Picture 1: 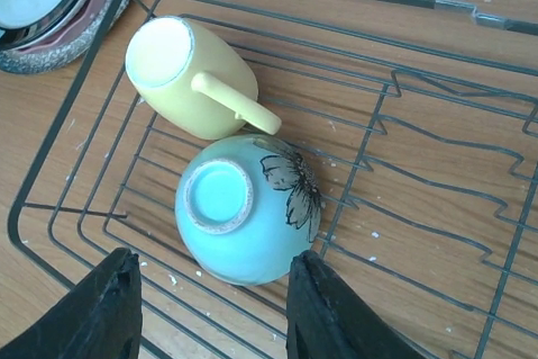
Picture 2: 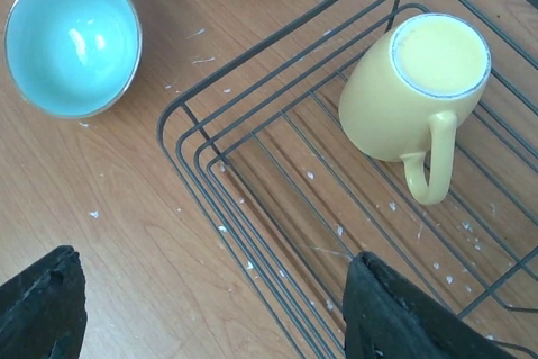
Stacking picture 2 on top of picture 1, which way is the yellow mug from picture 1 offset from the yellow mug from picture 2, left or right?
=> Left
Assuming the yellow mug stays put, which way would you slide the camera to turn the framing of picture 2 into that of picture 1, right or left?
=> Right
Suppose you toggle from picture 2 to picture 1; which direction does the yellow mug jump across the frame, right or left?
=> Left
